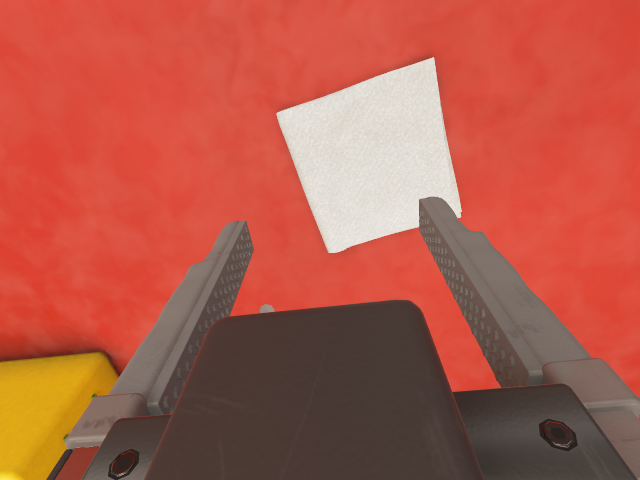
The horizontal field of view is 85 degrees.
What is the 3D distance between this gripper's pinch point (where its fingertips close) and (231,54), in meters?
0.208

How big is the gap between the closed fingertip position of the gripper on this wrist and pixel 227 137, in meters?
0.200

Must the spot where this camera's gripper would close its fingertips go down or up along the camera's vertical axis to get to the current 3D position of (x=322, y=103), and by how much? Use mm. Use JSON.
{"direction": "up", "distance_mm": 111}

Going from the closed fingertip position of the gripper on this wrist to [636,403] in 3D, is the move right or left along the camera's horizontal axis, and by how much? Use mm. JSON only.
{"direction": "right", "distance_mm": 51}

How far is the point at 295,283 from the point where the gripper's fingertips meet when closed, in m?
0.241

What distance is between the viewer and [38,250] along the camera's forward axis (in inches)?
15.17

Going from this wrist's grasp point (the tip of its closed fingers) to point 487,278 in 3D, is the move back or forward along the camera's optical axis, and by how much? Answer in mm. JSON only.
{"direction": "back", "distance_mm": 67}

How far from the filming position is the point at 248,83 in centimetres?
30.2

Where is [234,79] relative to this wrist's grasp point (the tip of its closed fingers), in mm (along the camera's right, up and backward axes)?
(-80, 130, -132)

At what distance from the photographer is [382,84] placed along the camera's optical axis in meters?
0.297

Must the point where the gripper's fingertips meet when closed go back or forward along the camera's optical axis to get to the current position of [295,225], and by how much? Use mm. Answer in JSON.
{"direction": "forward", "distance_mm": 197}

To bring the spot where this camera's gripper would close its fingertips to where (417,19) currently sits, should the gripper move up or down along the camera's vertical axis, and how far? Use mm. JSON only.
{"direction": "up", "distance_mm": 167}

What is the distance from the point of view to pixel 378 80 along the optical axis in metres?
0.296

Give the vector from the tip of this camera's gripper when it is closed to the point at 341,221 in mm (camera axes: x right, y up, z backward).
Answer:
(16, 12, -188)

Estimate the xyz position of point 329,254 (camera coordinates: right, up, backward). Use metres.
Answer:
(0.010, -0.016, -0.381)

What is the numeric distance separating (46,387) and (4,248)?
6.54 inches

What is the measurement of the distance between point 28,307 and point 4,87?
25.7 cm

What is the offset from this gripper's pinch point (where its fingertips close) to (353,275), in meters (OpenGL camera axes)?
(0.031, -0.047, -0.225)

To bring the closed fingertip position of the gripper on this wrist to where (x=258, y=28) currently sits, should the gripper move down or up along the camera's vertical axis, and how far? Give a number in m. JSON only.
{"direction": "up", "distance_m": 0.163}

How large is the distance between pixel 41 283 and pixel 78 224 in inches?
4.05
